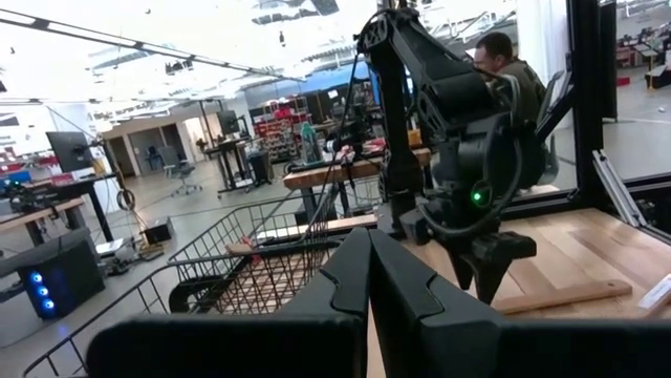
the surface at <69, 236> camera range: 3051 millimetres.
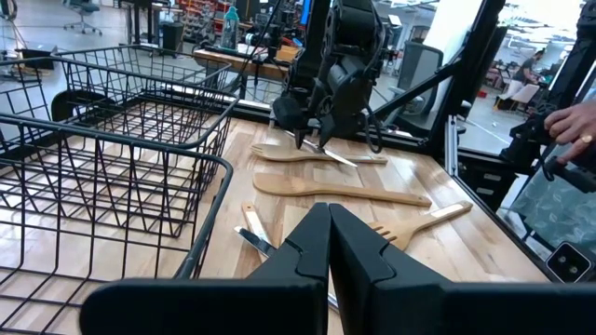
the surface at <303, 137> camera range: 623 millimetres.
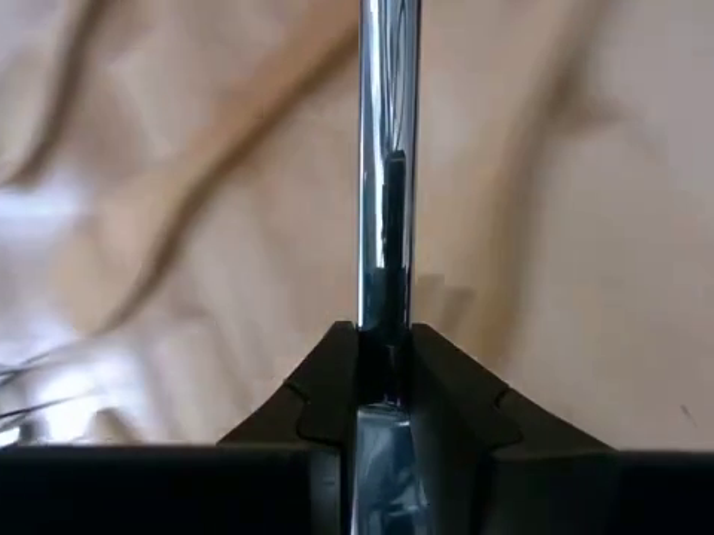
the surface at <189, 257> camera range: 236 millimetres.
